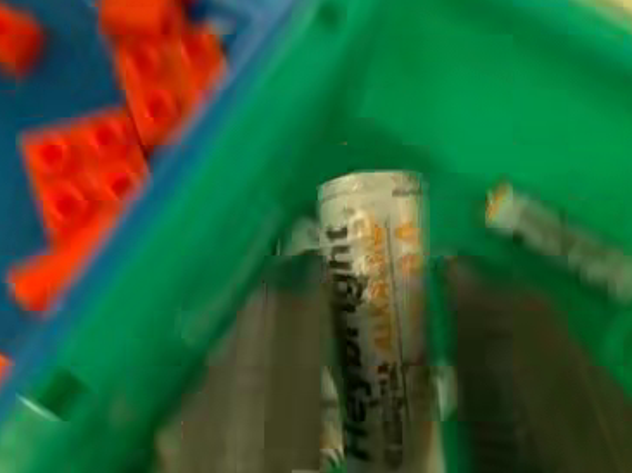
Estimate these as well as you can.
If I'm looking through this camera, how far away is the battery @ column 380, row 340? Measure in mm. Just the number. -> 94
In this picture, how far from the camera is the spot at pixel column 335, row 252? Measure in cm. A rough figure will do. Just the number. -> 10
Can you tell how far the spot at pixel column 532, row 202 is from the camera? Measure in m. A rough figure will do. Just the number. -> 0.21
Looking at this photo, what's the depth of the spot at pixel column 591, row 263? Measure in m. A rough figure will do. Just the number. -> 0.21
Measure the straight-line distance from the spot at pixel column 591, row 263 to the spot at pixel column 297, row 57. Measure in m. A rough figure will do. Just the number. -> 0.12
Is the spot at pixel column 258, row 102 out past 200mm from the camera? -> no
